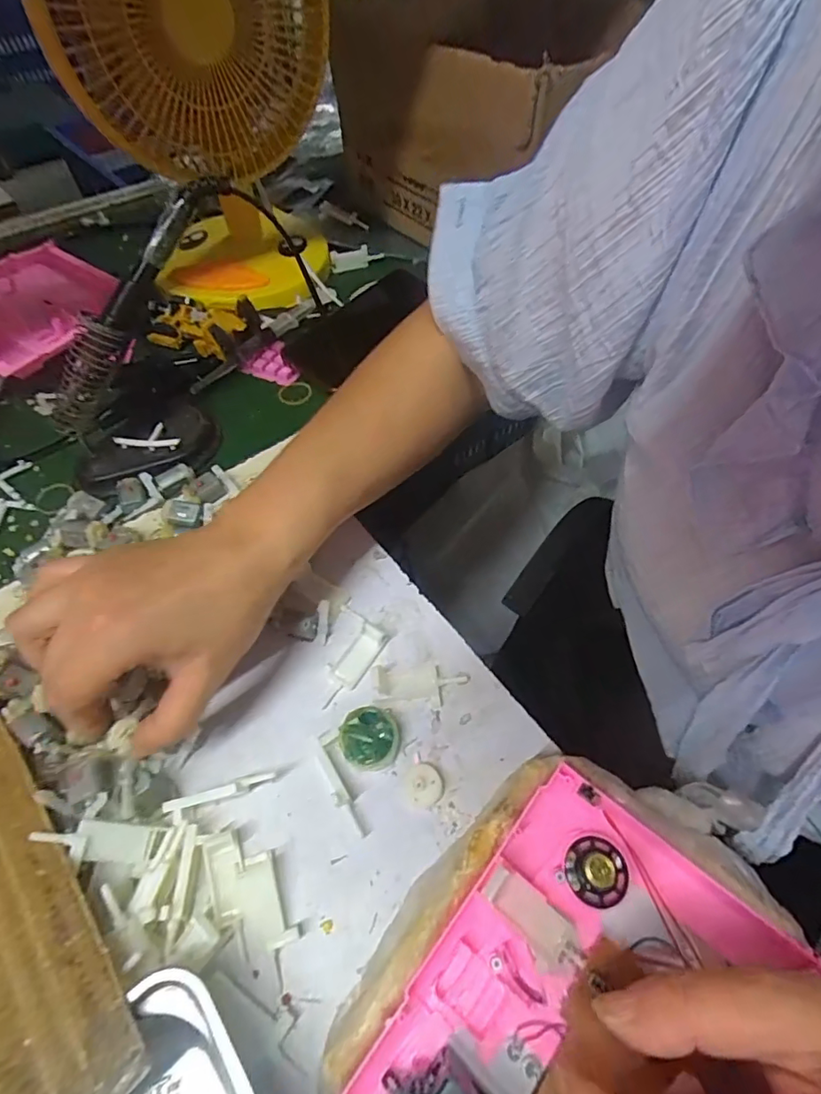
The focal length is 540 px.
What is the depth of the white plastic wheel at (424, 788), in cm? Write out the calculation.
Edges: (424, 762), (424, 809)
Real span ~ 2.7 cm
Span in pixels = 809 - 762 = 47 px
Depth = focal length * real span / span in pixels = 540 * 2.7 / 47 = 31.0 cm
